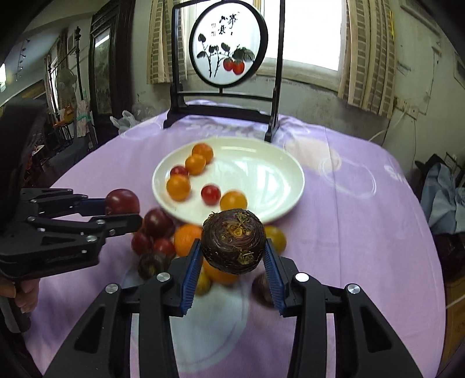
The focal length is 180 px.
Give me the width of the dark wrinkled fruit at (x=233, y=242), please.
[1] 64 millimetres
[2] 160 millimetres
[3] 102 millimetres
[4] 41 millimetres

4

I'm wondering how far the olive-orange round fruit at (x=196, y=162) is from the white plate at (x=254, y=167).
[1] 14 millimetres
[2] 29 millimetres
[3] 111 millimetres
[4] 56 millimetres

3

